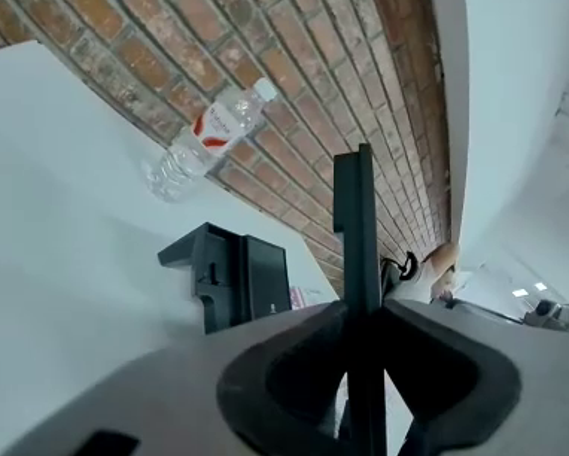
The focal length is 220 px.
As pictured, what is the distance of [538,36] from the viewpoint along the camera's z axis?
0.937 ft

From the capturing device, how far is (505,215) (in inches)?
82.37

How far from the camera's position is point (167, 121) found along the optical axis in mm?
409

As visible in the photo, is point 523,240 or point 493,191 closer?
point 493,191

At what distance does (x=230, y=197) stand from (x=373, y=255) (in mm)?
496

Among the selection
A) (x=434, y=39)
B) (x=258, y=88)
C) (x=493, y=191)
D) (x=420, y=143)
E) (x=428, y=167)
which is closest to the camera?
(x=258, y=88)

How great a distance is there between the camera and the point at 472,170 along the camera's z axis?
2.454 ft

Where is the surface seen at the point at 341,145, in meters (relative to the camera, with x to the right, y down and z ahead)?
(0.153, -0.232, 0.590)

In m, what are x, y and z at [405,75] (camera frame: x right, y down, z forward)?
(0.317, -0.432, 0.477)

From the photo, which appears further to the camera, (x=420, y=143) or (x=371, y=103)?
(x=420, y=143)

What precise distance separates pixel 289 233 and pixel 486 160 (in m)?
0.971

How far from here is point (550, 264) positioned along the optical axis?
5.145ft

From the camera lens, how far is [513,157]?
91.1 centimetres

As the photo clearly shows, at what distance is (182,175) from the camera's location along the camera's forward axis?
1.080ft

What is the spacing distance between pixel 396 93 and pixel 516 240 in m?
3.063

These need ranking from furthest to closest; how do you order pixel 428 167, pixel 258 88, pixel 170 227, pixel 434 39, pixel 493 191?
1. pixel 493 191
2. pixel 428 167
3. pixel 434 39
4. pixel 170 227
5. pixel 258 88

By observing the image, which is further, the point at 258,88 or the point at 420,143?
the point at 420,143

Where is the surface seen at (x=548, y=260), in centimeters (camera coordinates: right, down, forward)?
(317.5, 58.2, 158.7)

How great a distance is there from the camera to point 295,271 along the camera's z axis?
53.2cm

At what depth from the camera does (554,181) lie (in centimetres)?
139.8

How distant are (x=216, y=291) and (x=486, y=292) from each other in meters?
5.934

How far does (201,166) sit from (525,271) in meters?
3.631

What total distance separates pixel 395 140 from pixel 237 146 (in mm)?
506
